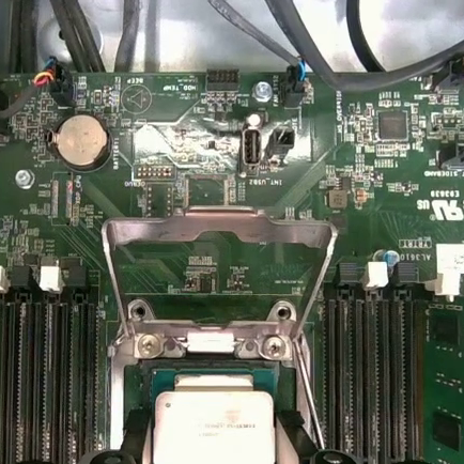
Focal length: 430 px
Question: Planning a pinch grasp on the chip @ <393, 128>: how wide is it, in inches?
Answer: I'd say 0.4 in.

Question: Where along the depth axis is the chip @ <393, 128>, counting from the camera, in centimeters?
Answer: Close to 16.6 cm.

